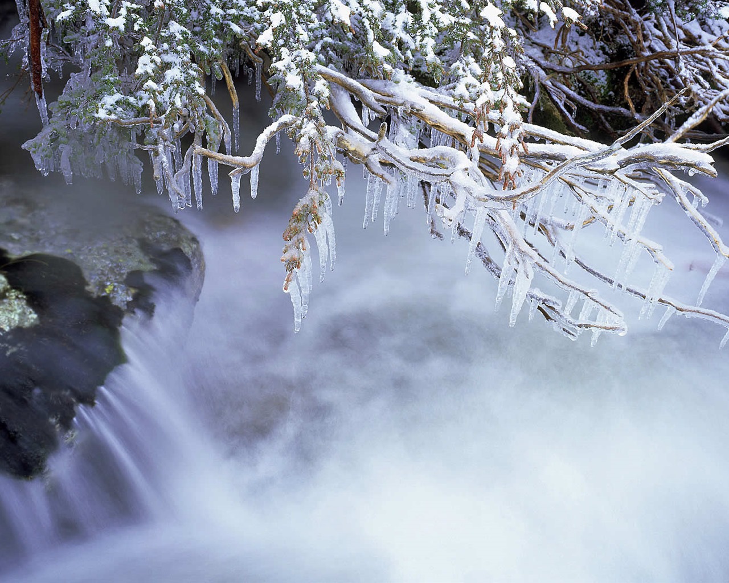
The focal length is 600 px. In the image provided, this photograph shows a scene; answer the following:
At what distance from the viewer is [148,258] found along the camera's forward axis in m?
3.67

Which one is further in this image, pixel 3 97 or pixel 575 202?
pixel 3 97

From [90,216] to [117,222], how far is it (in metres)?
0.18

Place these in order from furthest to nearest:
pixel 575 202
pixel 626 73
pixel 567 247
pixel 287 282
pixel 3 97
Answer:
pixel 626 73 → pixel 3 97 → pixel 575 202 → pixel 567 247 → pixel 287 282

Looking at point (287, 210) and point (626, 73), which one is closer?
point (287, 210)

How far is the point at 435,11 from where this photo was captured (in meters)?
3.32

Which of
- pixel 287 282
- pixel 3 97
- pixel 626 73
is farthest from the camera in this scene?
pixel 626 73

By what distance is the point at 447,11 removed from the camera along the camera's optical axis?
3.52 m

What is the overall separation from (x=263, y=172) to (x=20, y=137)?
1.85 m

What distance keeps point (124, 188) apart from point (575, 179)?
3.07m

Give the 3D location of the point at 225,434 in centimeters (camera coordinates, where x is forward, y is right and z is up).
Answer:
(340, -79, -82)

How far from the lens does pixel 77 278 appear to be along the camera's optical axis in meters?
3.35

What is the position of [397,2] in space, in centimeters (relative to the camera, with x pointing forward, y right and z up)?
(337, 18, 163)

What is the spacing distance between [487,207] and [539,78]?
118 inches

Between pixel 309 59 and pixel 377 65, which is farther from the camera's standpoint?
pixel 377 65

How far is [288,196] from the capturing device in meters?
4.92

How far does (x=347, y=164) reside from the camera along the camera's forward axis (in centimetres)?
537

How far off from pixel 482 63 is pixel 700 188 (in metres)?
3.80

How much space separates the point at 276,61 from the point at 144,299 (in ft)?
4.98

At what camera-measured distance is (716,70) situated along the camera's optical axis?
504 cm

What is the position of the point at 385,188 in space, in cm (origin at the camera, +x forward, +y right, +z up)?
(536, 19, 92)

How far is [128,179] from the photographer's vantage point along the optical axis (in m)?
4.35

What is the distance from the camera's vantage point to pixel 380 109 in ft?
10.8
